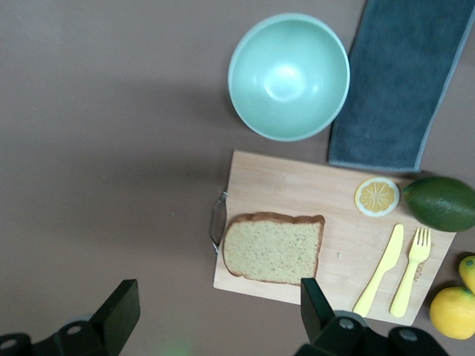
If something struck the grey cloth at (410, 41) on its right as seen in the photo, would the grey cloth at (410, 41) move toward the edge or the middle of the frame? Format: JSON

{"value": "the middle"}

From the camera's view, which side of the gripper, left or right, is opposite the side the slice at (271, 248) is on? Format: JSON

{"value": "left"}

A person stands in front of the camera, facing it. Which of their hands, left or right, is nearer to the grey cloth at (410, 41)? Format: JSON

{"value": "left"}

